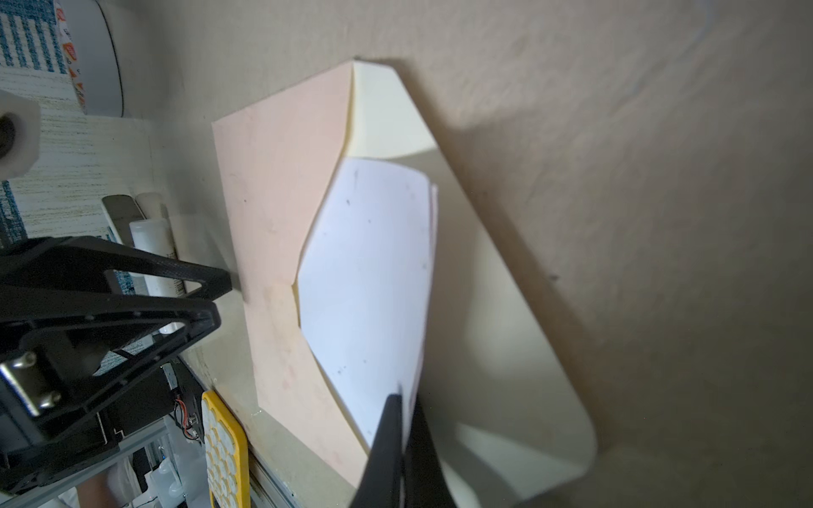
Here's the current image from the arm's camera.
### A rope from the camera is just long enough to reach the white glue stick @ (150, 231). Would it reach the envelope @ (506, 415) too?
(1) no (2) yes
2

### A vertical partition drawn in the image halfway between the white glue stick @ (150, 231) and the envelope @ (506, 415) splits the picture in two. Which part holds the white glue stick @ (150, 231): left or right?
(1) left (2) right
1

### Suppose the white glue stick @ (150, 231) slid a tiny bit left within the picture. Would its on-screen distance from the envelope @ (506, 415) grow?
(1) no (2) yes
2

### If a depth map placed the envelope @ (506, 415) at the distance where the white glue stick @ (150, 231) really is, would the mapped distance for the envelope @ (506, 415) be too high or too low?
(1) too high (2) too low
1

